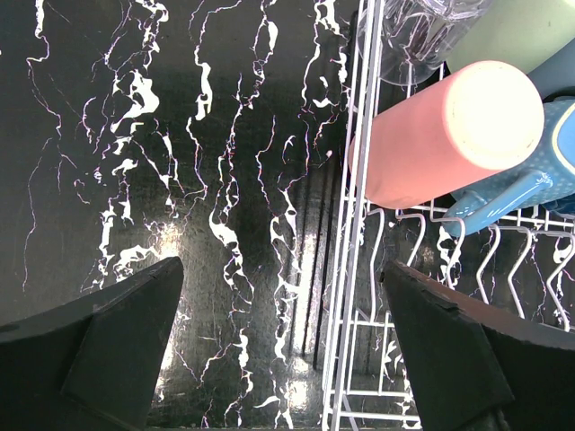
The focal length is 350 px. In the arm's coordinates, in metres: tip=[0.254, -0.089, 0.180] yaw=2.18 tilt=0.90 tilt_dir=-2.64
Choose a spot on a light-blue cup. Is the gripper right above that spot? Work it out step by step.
Light-blue cup: pixel (544, 179)
Going straight down, the gripper lands at: (259, 244)
Error right in the picture ≈ 0.179 m
Error up in the picture ≈ 0.049 m
Picture right, in the arm's axes = (cos(yaw), sin(yaw)) = (cos(2.18), sin(2.18)) = (-0.572, 0.820)
Picture up, in the arm's axes = (-sin(yaw), cos(yaw)) = (-0.820, -0.572)
Move = error right × picture right + error up × picture up = 0.179 × (-0.572, 0.820) + 0.049 × (-0.820, -0.572) = (-0.143, 0.119) m
Goal = tip + move = (0.254, -0.089) + (-0.143, 0.119) = (0.111, 0.030) m
Distance to move = √((-0.143)² + 0.119²) = 0.186 m
Lined up (within 0.02 m)? 0.186 ≥ 0.02, so no
